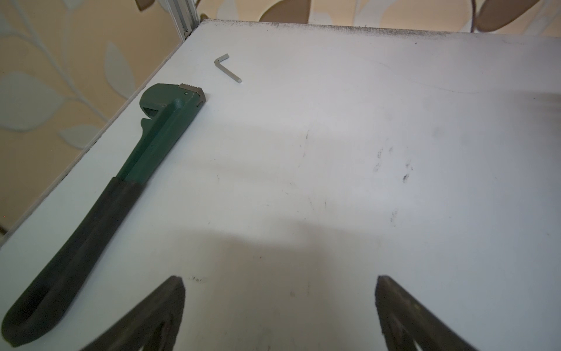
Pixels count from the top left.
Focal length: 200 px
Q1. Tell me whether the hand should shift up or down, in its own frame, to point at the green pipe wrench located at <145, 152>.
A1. up

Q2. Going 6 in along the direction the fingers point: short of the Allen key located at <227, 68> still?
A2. yes

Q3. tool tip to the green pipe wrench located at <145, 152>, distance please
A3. 6.5 in

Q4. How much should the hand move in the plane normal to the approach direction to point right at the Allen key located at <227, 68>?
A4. 2.9 in left, then 3.5 in up

